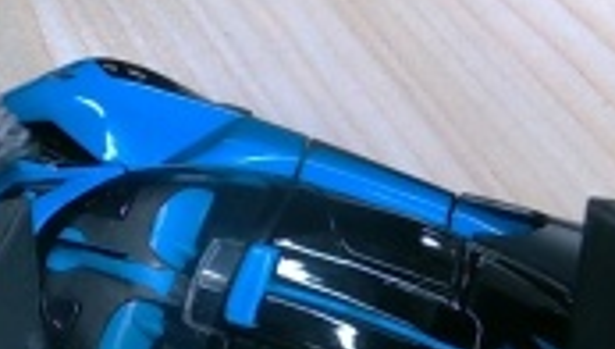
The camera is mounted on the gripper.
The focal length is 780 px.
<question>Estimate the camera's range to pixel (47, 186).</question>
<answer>Roughly 10.9 cm from the viewpoint.</answer>
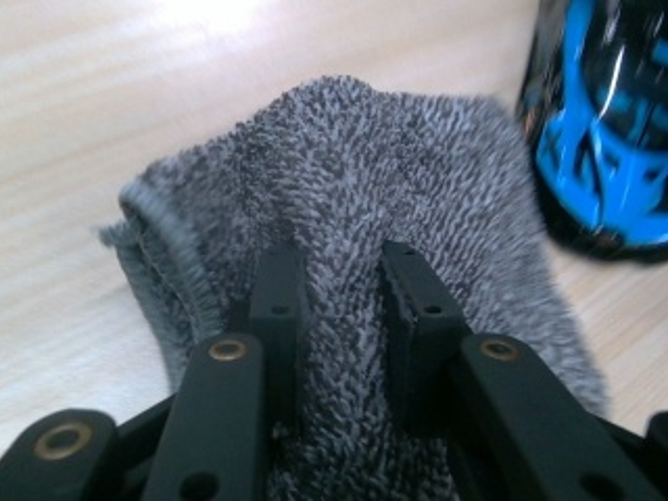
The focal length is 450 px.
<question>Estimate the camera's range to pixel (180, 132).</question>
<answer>Roughly 14.7 cm from the viewpoint.</answer>
